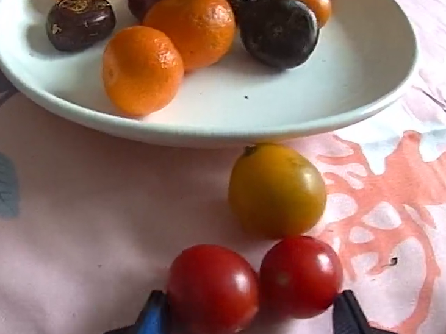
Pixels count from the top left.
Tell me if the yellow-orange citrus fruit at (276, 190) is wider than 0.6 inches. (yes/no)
Yes.
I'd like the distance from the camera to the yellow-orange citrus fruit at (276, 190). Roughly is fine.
Approx. 5 inches.
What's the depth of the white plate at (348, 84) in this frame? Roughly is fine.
Approx. 8 inches.
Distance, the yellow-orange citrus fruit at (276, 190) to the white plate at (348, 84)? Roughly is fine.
Approx. 4 inches.
